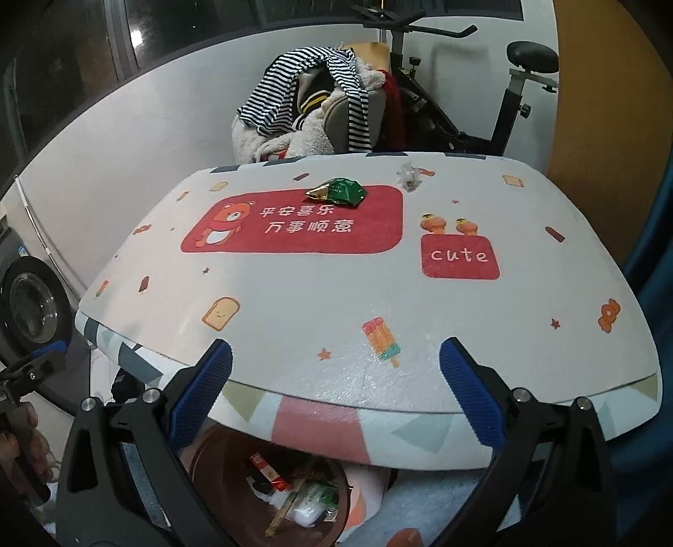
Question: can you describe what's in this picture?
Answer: a gripper with blue pads faces a white table with cartoon food prints and small wrapped items, with a clothes-covered chair, an exercise bike and a washing machine around it.

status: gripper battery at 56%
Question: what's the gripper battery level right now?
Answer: 56%

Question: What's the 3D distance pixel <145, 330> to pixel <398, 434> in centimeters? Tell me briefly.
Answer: In the real scene, pixel <145, 330> and pixel <398, 434> are separated by 33.2 centimeters, point to point.

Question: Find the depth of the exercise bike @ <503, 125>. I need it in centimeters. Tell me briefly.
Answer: From where the picture was taken, the exercise bike @ <503, 125> is about 67.7 centimeters away.

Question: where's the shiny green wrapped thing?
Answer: it's on the table, lying on the red printed banner.

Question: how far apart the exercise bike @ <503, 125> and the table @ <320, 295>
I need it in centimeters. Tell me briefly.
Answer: Taking depth into account, the exercise bike @ <503, 125> and the table @ <320, 295> are 91.4 centimeters apart.

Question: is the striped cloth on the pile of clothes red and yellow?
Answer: no, it's black and white

